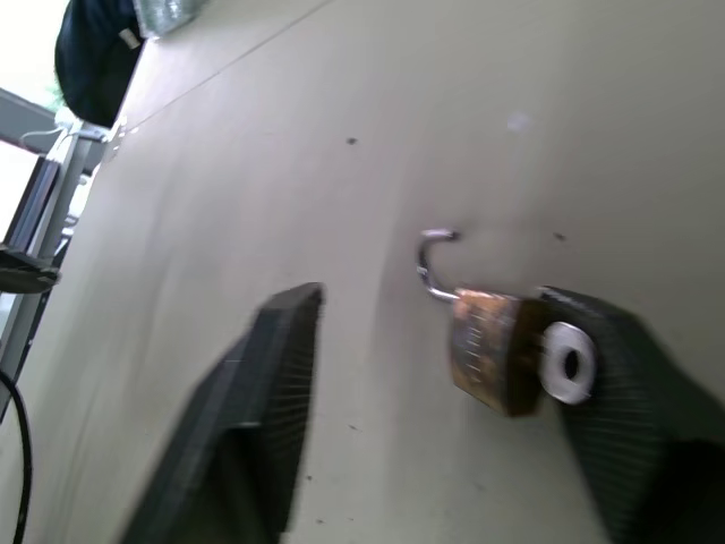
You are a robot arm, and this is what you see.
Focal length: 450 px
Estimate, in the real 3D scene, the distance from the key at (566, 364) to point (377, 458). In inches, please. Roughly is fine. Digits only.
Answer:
2
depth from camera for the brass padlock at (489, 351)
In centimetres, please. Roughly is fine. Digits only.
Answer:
9
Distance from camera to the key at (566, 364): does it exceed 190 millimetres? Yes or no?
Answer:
no
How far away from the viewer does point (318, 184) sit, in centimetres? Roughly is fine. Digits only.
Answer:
17
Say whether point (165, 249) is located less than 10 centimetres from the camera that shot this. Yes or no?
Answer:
no
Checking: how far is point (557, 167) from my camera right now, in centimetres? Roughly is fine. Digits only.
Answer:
10
